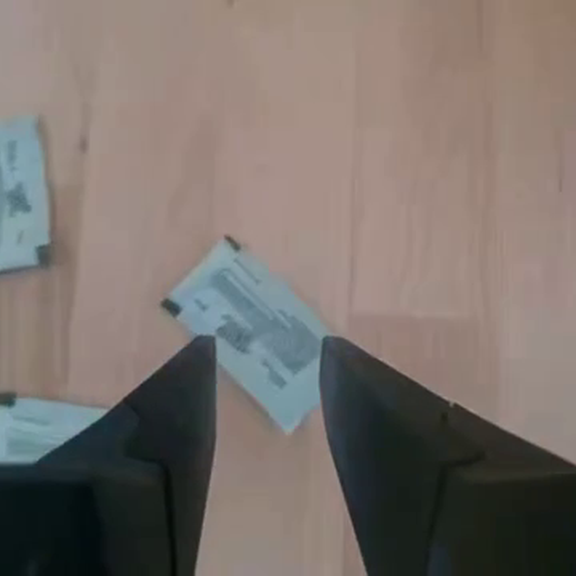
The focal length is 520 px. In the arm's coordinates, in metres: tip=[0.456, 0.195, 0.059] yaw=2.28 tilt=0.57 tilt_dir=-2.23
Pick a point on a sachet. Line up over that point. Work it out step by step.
Sachet: at (250, 333)
Where the gripper would land: (273, 379)
Offset right in the image ≈ -0.007 m
Offset up in the image ≈ 0.015 m
Image right, in the arm's axes = (cos(yaw), sin(yaw)) = (cos(2.28), sin(2.28)) = (-0.651, 0.759)
Image up, in the arm's axes = (-sin(yaw), cos(yaw)) = (-0.759, -0.651)
Move = offset right · image right + offset up · image up = -0.007 · (-0.651, 0.759) + 0.015 · (-0.759, -0.651) = (-0.007, -0.015) m
New position = tip + move = (0.456, 0.195) + (-0.007, -0.015) = (0.449, 0.180) m
Distance to move = √((-0.007)² + (-0.015)²) = 0.017 m
Lined up already (within 0.02 m)? 0.017 < 0.02, so yes
